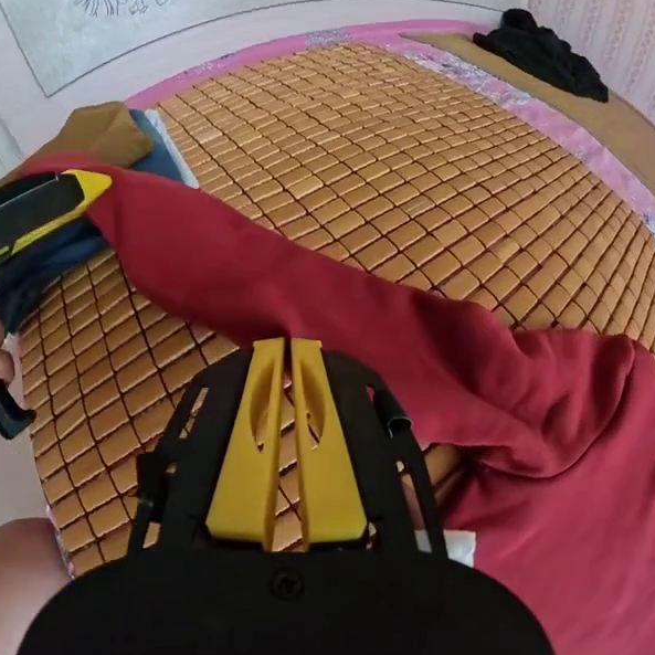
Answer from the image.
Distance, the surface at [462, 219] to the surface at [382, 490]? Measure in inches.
Around 12.2 inches.
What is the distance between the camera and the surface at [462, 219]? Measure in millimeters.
Around 302 millimeters.
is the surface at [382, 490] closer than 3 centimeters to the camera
no
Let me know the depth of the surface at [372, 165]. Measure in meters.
Its depth is about 0.336 meters.
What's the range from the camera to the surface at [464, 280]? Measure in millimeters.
Close to 271 millimeters.
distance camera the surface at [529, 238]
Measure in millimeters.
It's 296 millimeters away.
